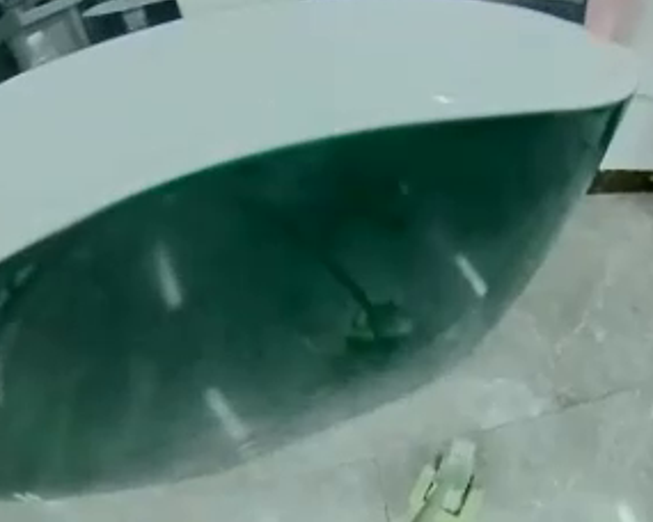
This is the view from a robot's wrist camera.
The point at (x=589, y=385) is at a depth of 49.4 cm.
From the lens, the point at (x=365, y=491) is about 48.2 cm away.
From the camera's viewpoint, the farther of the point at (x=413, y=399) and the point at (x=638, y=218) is the point at (x=638, y=218).
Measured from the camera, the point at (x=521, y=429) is 48.0 cm away.
